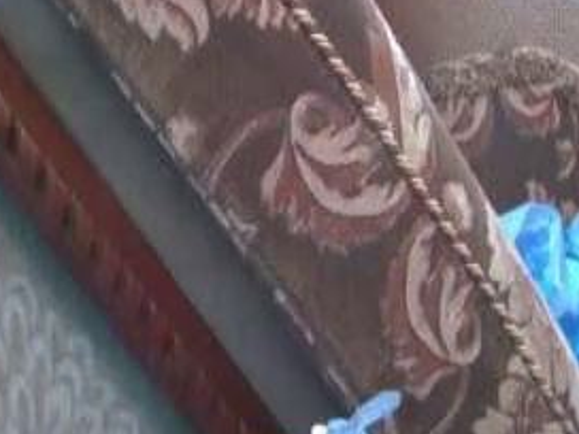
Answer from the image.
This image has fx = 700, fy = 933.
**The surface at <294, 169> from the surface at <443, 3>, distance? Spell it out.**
Thirty-eight inches.

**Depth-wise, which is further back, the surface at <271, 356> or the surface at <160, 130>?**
The surface at <271, 356>.

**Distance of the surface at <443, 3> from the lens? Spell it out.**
Sixty inches.

